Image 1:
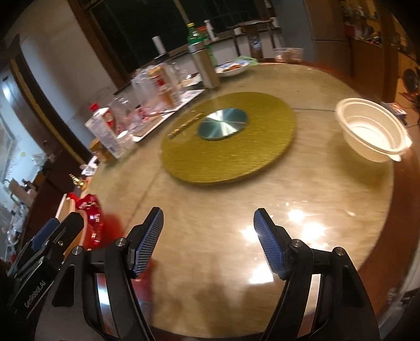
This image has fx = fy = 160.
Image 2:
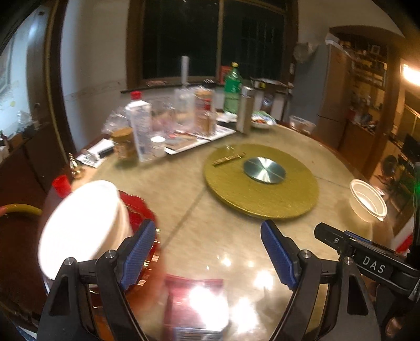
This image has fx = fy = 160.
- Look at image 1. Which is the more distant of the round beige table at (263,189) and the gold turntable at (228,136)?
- the gold turntable
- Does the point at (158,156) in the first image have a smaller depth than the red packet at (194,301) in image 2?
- no
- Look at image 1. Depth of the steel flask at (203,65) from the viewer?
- roughly 47.9 cm
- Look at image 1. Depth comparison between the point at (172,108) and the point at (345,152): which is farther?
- the point at (172,108)
